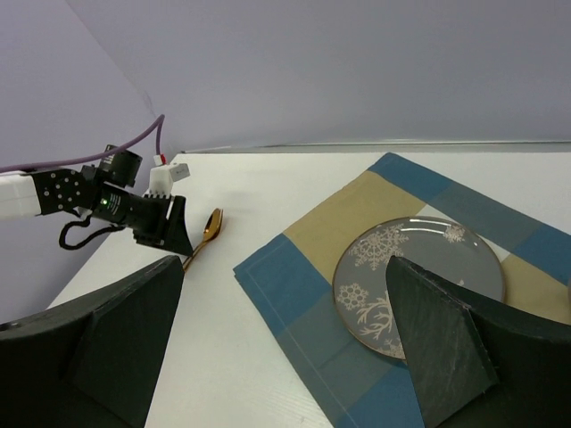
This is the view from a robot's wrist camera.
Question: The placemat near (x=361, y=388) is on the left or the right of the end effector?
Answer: right

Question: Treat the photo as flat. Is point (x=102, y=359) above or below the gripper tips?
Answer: below

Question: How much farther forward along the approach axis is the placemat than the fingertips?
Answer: 0.032 metres

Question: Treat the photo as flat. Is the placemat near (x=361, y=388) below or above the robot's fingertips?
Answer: below

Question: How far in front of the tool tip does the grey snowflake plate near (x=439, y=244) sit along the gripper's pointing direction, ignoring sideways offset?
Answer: 0.205 metres

